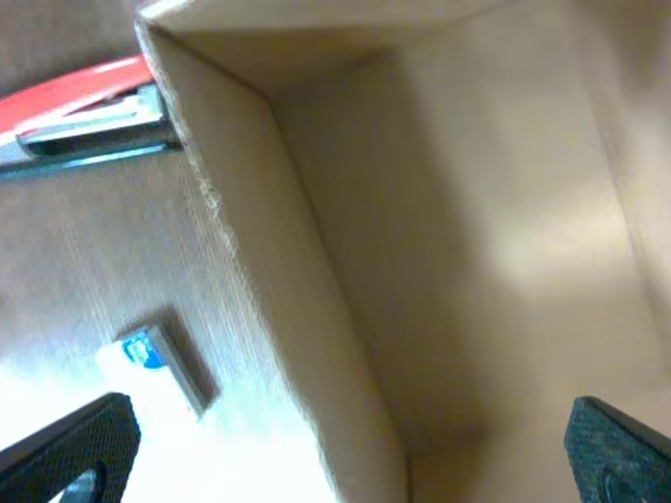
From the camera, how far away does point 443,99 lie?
0.630 ft

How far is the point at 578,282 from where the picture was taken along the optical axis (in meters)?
0.20

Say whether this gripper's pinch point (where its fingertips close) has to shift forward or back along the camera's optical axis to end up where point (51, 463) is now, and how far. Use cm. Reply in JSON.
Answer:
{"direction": "back", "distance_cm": 2.4}

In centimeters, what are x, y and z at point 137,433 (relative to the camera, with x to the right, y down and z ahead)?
(-4.2, 3.9, 9.8)

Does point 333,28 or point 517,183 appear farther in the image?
point 517,183

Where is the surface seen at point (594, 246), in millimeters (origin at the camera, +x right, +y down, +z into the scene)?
(115, -2, 195)

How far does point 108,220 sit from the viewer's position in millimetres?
222

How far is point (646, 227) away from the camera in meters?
0.18

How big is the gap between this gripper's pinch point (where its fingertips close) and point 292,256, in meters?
0.07

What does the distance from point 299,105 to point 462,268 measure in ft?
0.34

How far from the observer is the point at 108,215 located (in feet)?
0.73

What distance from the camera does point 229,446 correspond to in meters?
0.23

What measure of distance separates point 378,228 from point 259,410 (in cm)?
11.0

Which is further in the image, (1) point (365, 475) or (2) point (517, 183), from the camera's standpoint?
(2) point (517, 183)

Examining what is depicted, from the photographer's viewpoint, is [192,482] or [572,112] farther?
[192,482]

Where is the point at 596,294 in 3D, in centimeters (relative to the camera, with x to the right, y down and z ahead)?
(11.7, 1.9, 19.8)

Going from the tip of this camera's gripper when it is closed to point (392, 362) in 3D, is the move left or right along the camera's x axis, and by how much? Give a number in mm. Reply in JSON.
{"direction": "right", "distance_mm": 23}

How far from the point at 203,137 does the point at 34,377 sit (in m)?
0.20

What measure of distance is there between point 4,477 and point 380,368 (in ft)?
0.55

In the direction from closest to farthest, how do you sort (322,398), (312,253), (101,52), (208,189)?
(208,189) → (322,398) → (312,253) → (101,52)

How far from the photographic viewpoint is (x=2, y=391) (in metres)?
0.25

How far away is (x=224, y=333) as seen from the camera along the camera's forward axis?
22.4cm

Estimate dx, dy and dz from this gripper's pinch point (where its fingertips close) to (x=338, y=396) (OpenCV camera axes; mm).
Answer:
(-2, 13, 54)

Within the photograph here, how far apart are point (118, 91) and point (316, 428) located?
15.8cm

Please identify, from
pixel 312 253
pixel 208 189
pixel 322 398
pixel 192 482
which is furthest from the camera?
pixel 192 482

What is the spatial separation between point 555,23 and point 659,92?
6.1 centimetres

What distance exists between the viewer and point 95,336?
0.767ft
